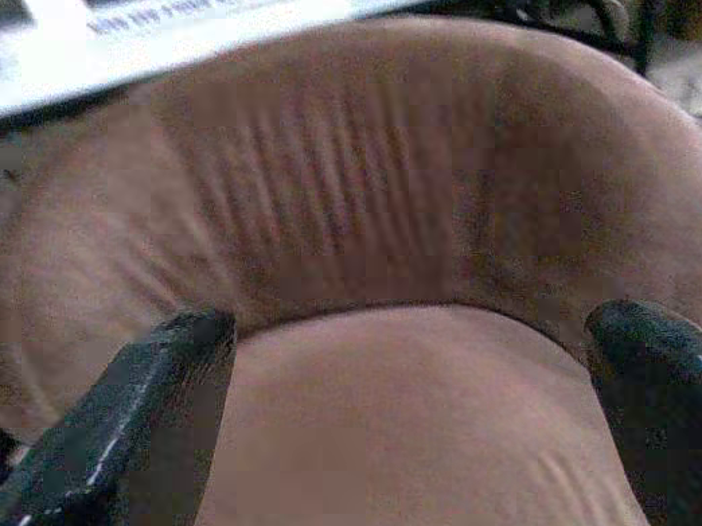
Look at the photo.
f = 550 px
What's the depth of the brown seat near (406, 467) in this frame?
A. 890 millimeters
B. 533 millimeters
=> B
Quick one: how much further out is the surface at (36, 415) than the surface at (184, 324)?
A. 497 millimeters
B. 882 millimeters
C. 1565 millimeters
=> A
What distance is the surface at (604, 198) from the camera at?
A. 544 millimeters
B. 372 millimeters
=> A
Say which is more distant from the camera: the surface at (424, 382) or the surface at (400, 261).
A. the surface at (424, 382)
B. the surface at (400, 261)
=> B
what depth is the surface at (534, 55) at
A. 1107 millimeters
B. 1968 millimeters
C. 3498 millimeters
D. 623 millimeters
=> D
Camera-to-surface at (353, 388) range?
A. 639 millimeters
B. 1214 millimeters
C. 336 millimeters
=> A
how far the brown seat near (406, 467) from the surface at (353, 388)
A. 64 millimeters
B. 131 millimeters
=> B
